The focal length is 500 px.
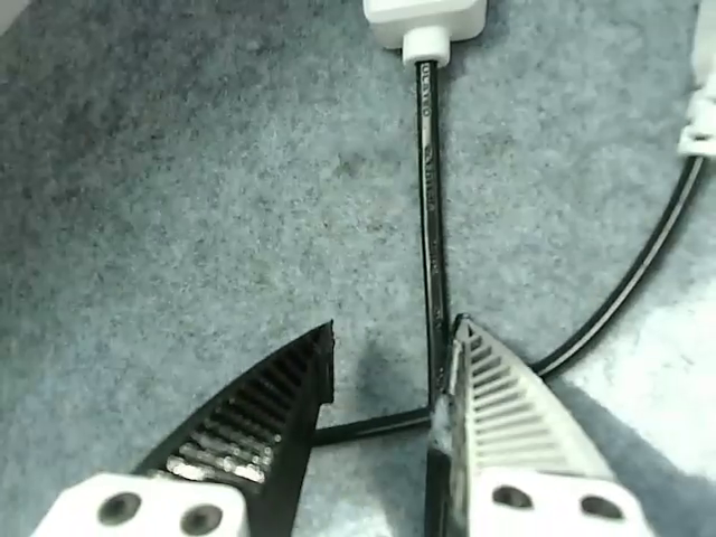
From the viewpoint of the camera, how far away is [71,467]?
0.513 feet

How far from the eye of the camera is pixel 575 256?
117 mm

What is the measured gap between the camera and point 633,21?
0.114 metres

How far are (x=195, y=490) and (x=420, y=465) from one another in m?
0.061

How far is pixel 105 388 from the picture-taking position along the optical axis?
0.508 ft

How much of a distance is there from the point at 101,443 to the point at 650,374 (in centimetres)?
15.0

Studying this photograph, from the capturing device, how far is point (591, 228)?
116 mm

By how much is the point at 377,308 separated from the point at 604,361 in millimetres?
53

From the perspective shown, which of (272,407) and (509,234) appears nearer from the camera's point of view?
(272,407)

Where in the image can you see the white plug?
(426, 17)

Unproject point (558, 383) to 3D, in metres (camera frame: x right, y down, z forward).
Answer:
(0.045, 0.026, 0.113)

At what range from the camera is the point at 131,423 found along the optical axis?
0.495 ft

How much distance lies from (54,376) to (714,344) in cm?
18.0

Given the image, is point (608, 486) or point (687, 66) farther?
point (687, 66)

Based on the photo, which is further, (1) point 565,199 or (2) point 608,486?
(1) point 565,199

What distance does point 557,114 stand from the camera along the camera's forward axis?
11.9 cm

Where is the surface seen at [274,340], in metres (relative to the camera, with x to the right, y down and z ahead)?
(-0.023, 0.020, 0.139)

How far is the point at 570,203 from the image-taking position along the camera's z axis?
0.386 ft

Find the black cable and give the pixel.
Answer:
[429, 201]
